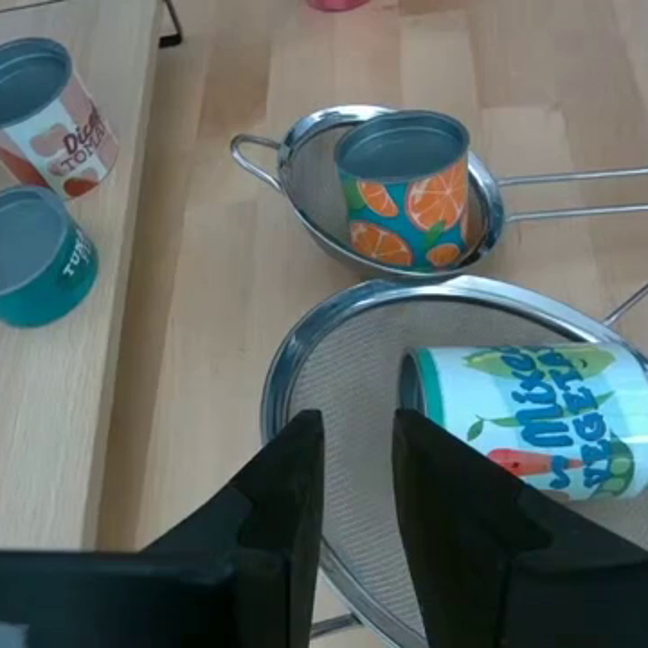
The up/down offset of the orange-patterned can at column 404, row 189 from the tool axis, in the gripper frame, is 25 mm up.
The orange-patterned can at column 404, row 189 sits 265 mm from the camera.
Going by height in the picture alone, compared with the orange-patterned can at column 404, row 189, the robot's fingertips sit lower.
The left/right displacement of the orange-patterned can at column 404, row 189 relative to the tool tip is 36 mm right.
